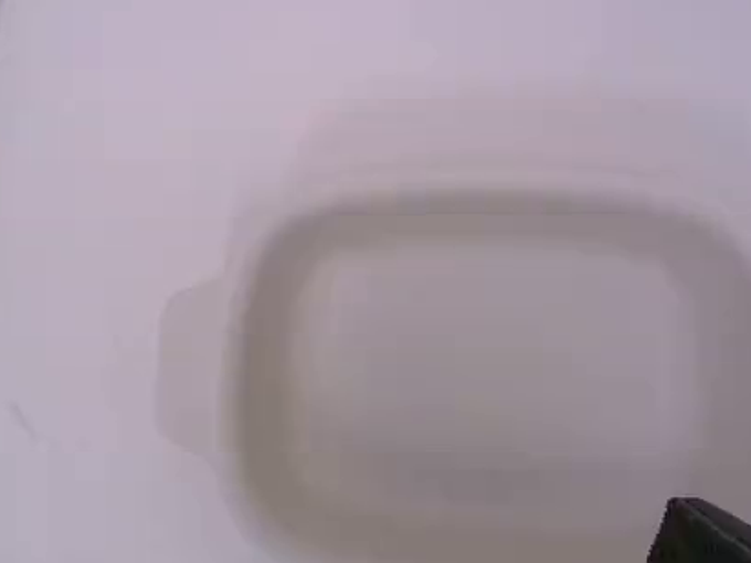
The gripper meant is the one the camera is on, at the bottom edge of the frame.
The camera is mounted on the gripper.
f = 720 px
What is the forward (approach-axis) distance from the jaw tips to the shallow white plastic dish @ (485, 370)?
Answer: Approx. 17.0 cm.
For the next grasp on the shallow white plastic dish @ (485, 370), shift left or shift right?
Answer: Should be right.
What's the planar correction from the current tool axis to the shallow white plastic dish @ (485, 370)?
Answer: It's 6.7 cm right and 8.2 cm down.
